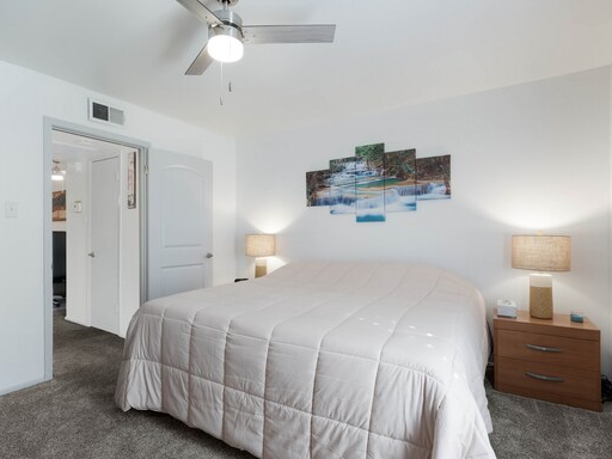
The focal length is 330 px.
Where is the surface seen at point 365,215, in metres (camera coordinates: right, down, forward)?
(0.58, -0.13, 3.31)

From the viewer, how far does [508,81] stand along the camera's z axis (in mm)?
2677

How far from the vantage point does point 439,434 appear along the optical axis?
3.51ft

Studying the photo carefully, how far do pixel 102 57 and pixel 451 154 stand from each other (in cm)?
282

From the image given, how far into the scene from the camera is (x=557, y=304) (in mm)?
2570

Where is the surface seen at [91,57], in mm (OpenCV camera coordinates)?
(-1467, -1168, 2193)

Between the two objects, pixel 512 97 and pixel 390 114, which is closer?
pixel 512 97

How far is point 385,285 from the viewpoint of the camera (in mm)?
2651

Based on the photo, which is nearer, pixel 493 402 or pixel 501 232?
pixel 493 402

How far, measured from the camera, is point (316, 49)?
2.16 meters

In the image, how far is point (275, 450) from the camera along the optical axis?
1.39 metres

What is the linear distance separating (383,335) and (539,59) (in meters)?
2.26

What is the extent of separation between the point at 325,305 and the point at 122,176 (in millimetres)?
2732

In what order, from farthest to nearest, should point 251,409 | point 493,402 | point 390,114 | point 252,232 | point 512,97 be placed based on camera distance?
1. point 252,232
2. point 390,114
3. point 512,97
4. point 493,402
5. point 251,409

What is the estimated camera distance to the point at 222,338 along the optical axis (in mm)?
1622

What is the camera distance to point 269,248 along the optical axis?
3.64 m

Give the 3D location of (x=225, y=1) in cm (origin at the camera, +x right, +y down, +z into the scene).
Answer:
(-40, -112, 161)

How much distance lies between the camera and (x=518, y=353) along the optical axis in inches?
87.9

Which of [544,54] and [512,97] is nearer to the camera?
[544,54]

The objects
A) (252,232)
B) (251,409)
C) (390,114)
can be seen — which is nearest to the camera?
(251,409)

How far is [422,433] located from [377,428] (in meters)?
0.16

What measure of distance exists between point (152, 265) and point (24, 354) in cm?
113

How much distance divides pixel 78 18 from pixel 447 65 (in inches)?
92.9
